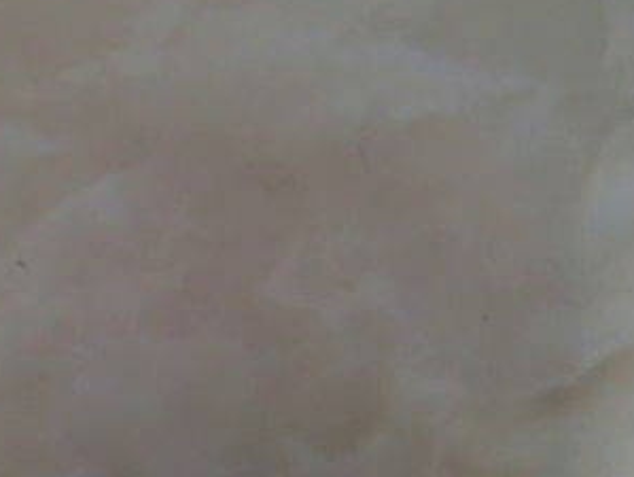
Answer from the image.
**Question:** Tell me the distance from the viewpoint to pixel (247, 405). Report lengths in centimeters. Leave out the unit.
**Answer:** 10.8

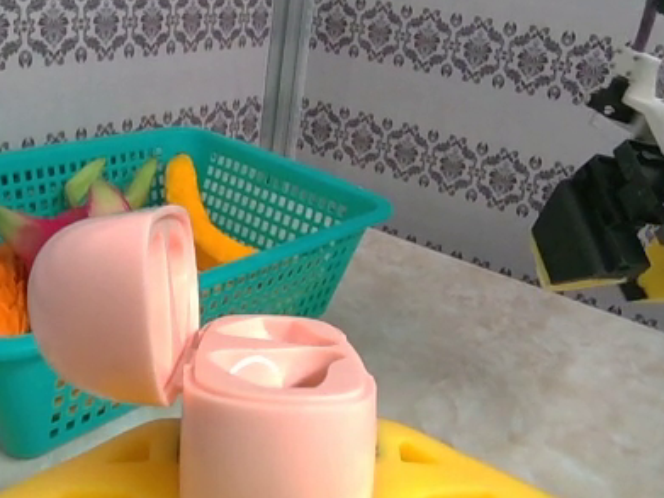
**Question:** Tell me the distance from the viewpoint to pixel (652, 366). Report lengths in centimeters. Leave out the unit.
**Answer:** 58.1

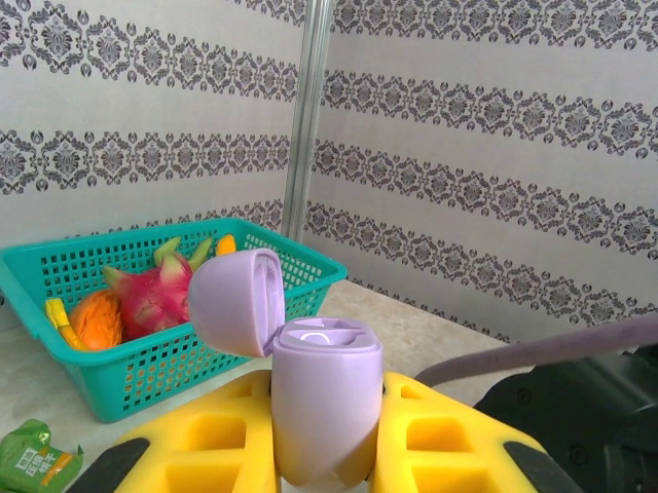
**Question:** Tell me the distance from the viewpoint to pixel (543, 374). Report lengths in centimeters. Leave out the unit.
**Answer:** 15.0

